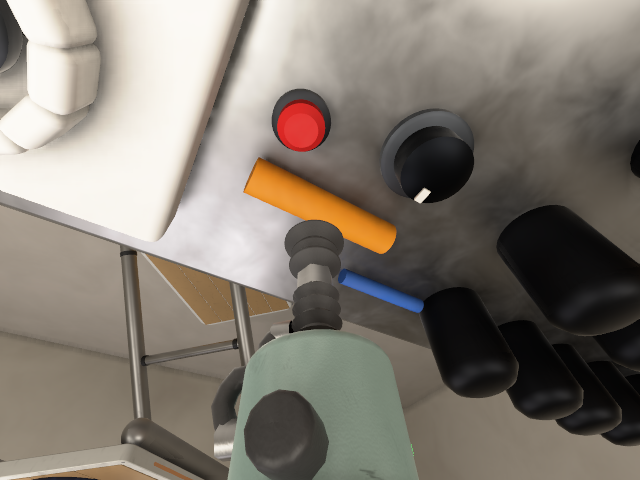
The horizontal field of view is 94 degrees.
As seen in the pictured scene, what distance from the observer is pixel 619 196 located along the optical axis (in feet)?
1.084

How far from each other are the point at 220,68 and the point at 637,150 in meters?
0.392

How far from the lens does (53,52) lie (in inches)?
6.02

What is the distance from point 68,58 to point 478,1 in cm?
26.7

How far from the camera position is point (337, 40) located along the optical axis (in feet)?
0.752

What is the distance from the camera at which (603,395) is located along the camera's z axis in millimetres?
455

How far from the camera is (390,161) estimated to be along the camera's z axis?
0.929 feet

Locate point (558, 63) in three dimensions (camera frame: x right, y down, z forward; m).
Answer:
(0.196, -0.145, 0.245)

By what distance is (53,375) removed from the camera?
5.873 feet

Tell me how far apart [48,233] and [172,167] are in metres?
1.602

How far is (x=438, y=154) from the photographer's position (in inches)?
9.74

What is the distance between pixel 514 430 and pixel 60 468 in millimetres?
2385

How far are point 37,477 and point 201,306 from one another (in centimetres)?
102.4

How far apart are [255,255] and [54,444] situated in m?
2.121

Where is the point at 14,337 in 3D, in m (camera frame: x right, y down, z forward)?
(-1.869, 0.596, 1.819)

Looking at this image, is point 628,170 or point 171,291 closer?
point 628,170

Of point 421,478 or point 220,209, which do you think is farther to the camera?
point 421,478

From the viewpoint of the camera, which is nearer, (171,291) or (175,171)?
(175,171)

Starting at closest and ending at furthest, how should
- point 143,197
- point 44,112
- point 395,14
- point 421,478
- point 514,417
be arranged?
point 44,112 < point 395,14 < point 143,197 < point 514,417 < point 421,478

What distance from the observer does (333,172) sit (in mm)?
299

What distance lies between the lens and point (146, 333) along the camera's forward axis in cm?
187.9

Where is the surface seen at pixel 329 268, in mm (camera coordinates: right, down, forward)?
(4, 11, 112)

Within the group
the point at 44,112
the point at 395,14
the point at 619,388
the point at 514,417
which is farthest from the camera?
the point at 514,417
